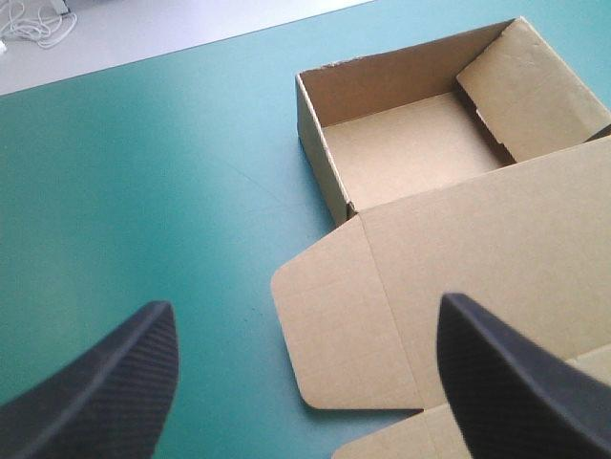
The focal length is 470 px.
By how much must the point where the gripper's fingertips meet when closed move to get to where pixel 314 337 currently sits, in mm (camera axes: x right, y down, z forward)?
(10, 81, 285)

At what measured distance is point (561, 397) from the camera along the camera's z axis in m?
0.072

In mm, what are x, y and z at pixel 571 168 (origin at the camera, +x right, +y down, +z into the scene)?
(254, -35, 450)

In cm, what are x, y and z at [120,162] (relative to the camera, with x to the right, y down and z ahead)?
(-22.6, -5.5, 59.2)

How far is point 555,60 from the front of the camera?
1.644 feet

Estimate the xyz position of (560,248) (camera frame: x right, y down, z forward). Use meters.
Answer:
(0.234, 0.038, 0.430)

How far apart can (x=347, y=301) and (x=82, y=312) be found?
0.276m

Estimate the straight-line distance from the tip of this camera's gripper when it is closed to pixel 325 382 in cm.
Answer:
30.1

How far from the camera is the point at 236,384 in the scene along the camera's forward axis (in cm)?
43.9

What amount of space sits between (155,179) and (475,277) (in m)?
0.378

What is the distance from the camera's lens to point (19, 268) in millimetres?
521

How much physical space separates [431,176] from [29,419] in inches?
20.51

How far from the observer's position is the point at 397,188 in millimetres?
544

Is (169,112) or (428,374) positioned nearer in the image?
(428,374)

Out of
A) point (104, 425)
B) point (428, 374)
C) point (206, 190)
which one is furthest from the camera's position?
point (206, 190)

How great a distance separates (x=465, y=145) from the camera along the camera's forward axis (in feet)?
1.871

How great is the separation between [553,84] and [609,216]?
0.506 feet

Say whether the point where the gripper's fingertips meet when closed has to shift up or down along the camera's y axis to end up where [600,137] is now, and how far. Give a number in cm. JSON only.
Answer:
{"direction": "up", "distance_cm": 10.0}

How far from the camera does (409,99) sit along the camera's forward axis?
0.610 metres

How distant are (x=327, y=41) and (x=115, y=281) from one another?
434 mm

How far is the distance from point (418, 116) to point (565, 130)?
167 mm

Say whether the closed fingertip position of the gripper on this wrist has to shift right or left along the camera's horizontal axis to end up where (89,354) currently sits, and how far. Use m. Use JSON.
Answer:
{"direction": "left", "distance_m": 0.042}

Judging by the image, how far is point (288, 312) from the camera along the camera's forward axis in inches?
16.23

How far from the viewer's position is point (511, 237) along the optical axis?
0.430 m

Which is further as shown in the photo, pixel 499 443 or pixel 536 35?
pixel 536 35

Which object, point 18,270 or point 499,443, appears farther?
point 18,270

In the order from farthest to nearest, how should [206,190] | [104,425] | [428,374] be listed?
[206,190] > [428,374] > [104,425]
